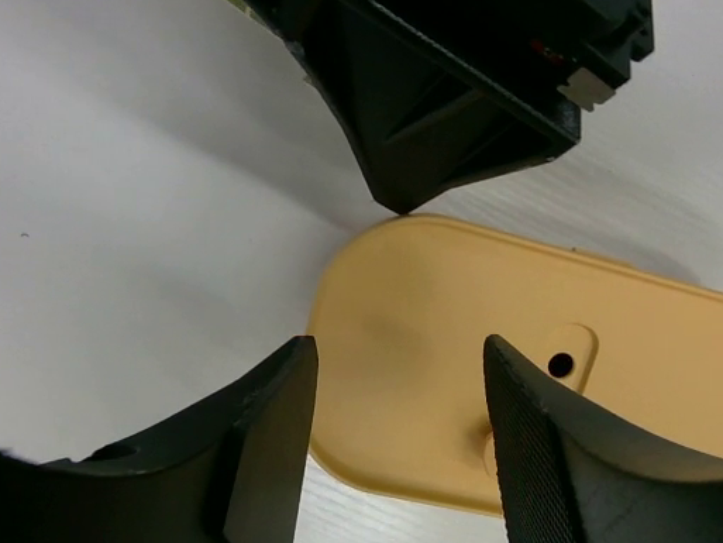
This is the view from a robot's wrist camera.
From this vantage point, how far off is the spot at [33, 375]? about 0.243 meters
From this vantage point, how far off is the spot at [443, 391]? about 0.197 meters
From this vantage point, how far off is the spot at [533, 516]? about 0.089 meters
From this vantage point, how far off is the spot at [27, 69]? about 0.223 meters
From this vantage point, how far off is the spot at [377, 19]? about 0.100 meters
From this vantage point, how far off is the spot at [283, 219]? about 0.234 meters
